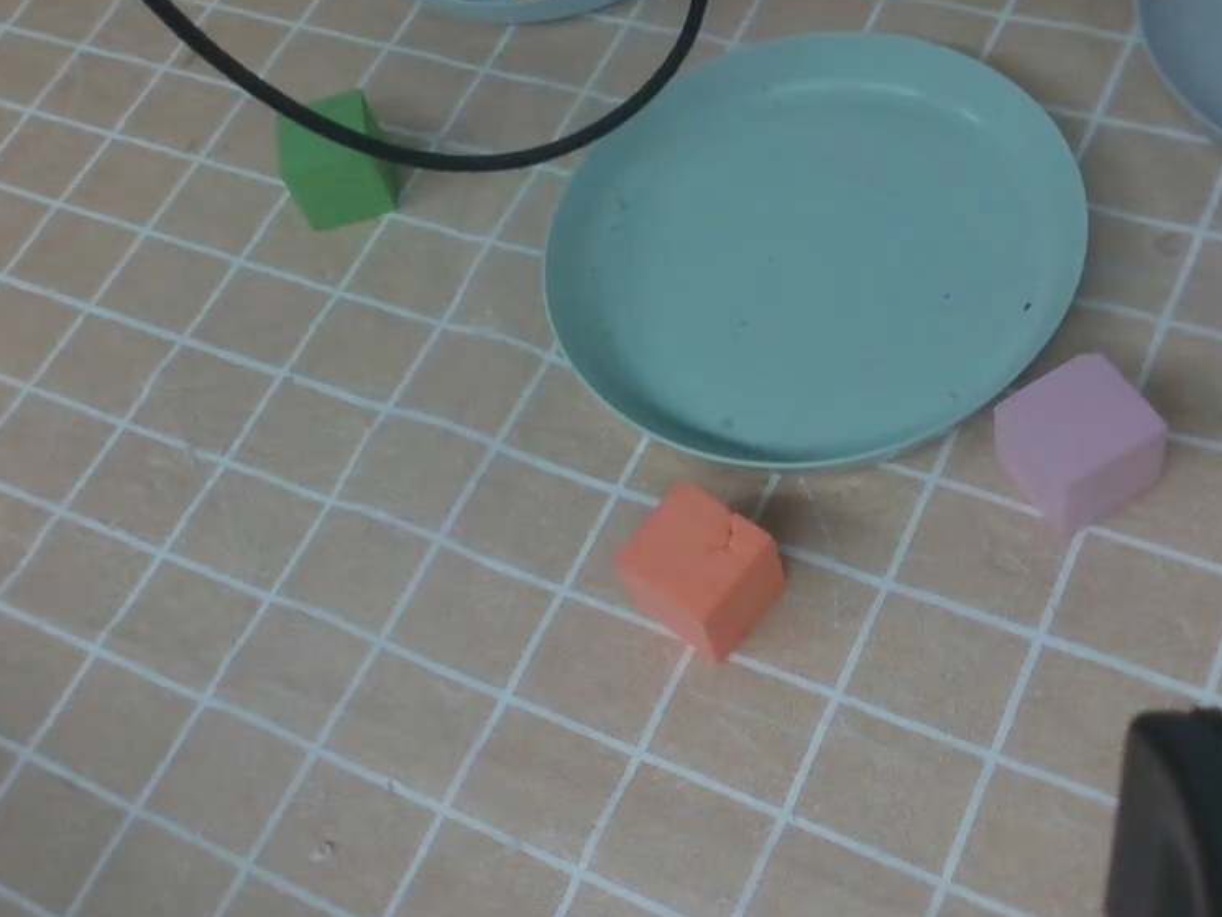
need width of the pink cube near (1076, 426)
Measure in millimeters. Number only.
45
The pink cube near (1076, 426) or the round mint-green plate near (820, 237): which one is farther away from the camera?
round mint-green plate
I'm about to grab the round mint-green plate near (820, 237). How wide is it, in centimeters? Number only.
19.0
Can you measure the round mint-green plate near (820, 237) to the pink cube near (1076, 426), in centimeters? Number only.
13.8
